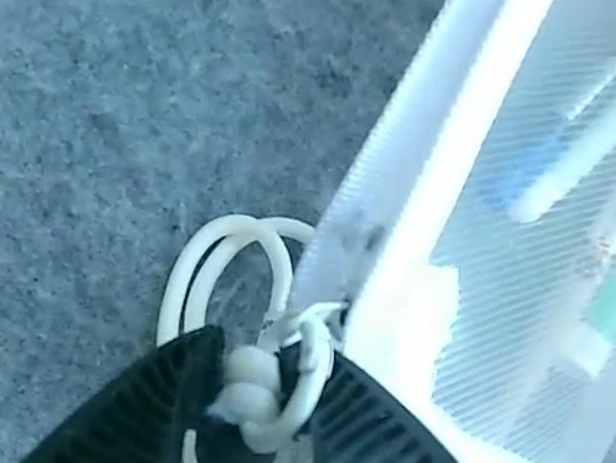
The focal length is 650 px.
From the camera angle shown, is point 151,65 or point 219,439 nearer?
point 219,439

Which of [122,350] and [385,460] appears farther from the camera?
[122,350]

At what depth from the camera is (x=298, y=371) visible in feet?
0.373

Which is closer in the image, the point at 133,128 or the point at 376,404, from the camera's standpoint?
the point at 376,404

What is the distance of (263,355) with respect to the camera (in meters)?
0.117

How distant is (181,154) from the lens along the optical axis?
19.3 cm

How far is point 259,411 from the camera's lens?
0.361 ft

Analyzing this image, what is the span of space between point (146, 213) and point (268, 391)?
3.66 inches

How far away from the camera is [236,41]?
201mm

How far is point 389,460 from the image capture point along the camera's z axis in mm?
92

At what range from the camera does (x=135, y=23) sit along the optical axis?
195 mm

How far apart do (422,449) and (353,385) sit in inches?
0.71

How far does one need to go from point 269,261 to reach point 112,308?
0.047 meters

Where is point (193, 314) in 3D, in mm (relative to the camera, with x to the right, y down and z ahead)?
(-33, 24, 187)

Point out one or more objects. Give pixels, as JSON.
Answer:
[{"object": "white zip-pull cord", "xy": [247, 389]}]

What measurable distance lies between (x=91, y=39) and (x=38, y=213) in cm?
5.4

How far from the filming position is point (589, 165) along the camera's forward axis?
0.648ft

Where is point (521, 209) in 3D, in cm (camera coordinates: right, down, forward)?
(6.2, -0.7, 19.0)
